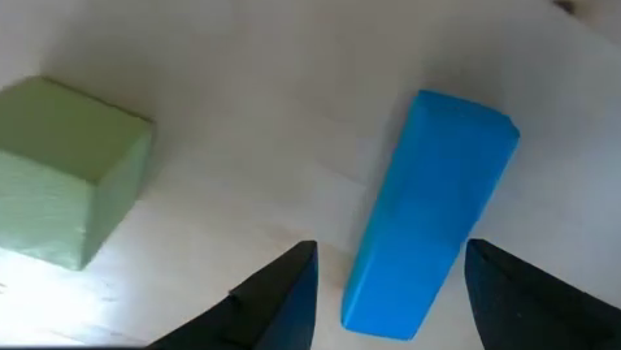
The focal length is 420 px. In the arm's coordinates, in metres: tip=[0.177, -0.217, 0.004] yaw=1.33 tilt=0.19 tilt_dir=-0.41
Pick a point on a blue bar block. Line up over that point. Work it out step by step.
Blue bar block: pixel (428, 232)
Where the gripper would land: (396, 246)
Error right in the picture ≈ 0.008 m
Error up in the picture ≈ 0.005 m
Picture right, in the arm's axes = (cos(yaw), sin(yaw)) = (cos(1.33), sin(1.33)) = (0.238, 0.971)
Picture up, in the arm's axes = (-sin(yaw), cos(yaw)) = (-0.971, 0.238)
Move = error right × picture right + error up × picture up = 0.008 × (0.238, 0.971) + 0.005 × (-0.971, 0.238) = (-0.003, 0.009) m
Target = tip + move = (0.177, -0.217) + (-0.003, 0.009) = (0.174, -0.208) m
Length of the move = √((-0.003)² + 0.009²) = 0.009 m
Lined up before the move (within 0.02 m)? 0.009 < 0.02, so yes
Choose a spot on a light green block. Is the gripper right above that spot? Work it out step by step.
Light green block: pixel (46, 173)
Where the gripper would land: (396, 246)
Error right in the picture ≈ -0.074 m
Error up in the picture ≈ 0.031 m
Picture right, in the arm's axes = (cos(yaw), sin(yaw)) = (cos(1.33), sin(1.33)) = (0.238, 0.971)
Picture up, in the arm's axes = (-sin(yaw), cos(yaw)) = (-0.971, 0.238)
Move = error right × picture right + error up × picture up = -0.074 × (0.238, 0.971) + 0.031 × (-0.971, 0.238) = (-0.048, -0.064) m
Target = tip + move = (0.177, -0.217) + (-0.048, -0.064) = (0.129, -0.281) m
Length of the move = √((-0.048)² + (-0.064)²) = 0.080 m
Lined up (within 0.02 m)? 0.080 ≥ 0.02, so no
